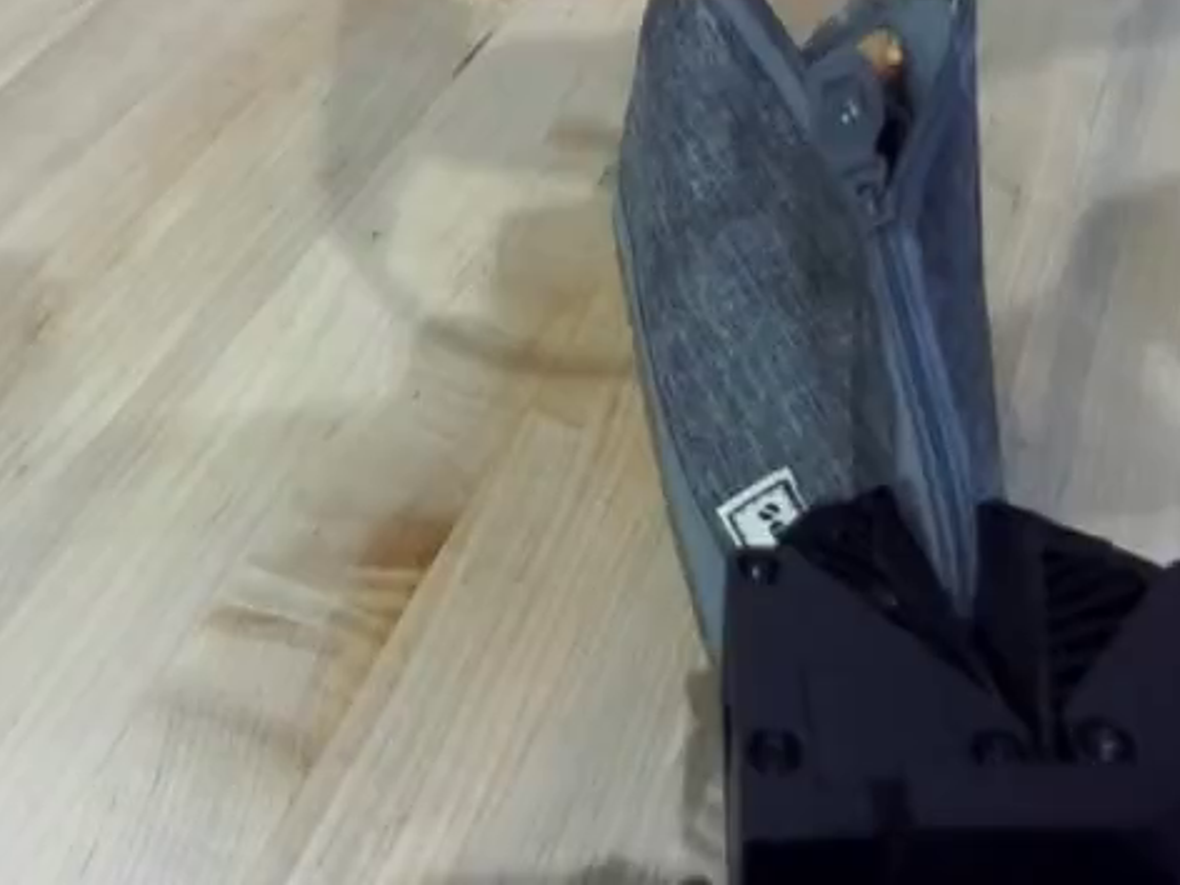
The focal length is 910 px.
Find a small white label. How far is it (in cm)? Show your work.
Location: (766, 508)
Opposite edges: (730, 535), (799, 493)
Apparent size = sqrt((799 - 730)^2 + (535 - 493)^2) = 81 px
Physical size: about 1.9 cm
Distance = focal length * physical size / apparent size = 910 * 1.9 / 81 = 21.3 cm
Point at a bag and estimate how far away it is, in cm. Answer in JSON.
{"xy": [798, 161], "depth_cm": 22.2}
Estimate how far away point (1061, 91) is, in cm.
36.2
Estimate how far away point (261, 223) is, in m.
0.300
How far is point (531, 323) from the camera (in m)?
0.289
